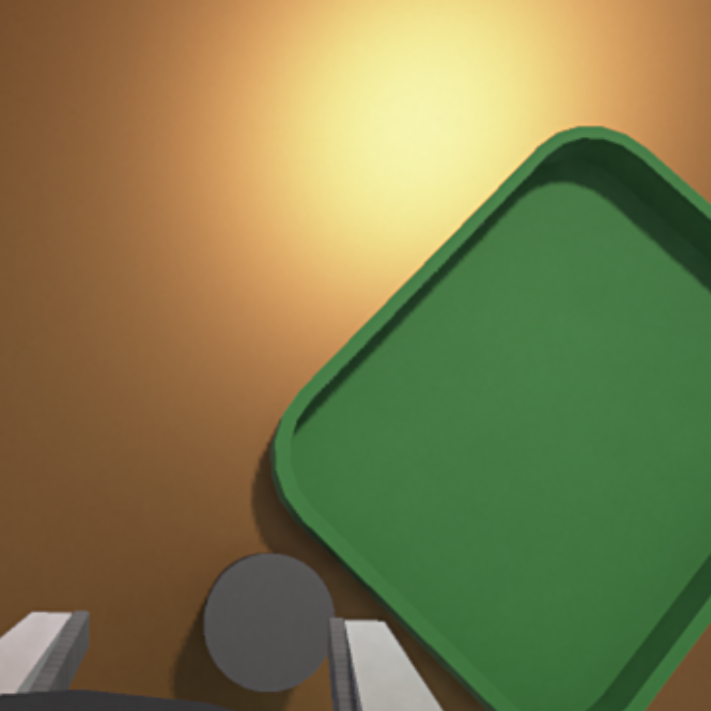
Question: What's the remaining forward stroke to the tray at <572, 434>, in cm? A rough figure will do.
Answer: It's 14 centimetres.

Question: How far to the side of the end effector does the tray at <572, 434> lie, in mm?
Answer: It's 101 millimetres to the right.

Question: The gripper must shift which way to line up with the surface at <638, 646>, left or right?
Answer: Confirmed: right.

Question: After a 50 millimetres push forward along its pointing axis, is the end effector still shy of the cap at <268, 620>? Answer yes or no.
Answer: Yes

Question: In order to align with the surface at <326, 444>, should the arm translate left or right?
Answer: Right, that's it.

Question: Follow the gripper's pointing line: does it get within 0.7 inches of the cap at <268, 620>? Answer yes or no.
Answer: No

